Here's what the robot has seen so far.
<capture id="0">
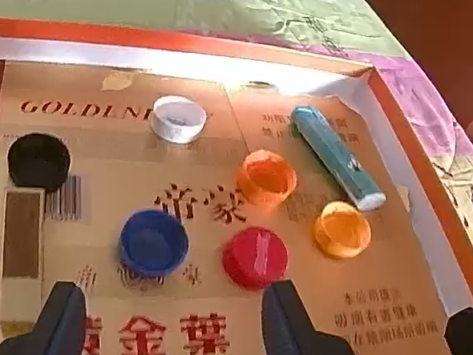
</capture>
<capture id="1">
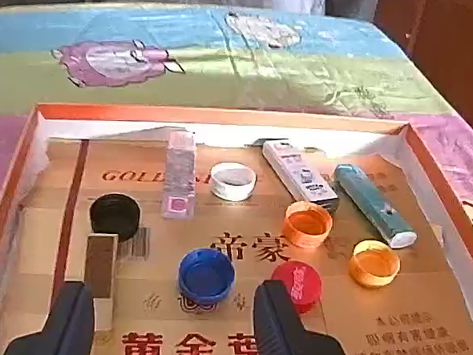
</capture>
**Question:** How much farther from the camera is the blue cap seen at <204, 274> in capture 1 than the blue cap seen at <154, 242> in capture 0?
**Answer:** 0.047 metres

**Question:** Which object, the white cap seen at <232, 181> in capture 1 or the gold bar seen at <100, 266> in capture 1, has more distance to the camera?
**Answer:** the white cap

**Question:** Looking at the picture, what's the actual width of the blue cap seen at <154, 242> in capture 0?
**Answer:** 0.032 metres

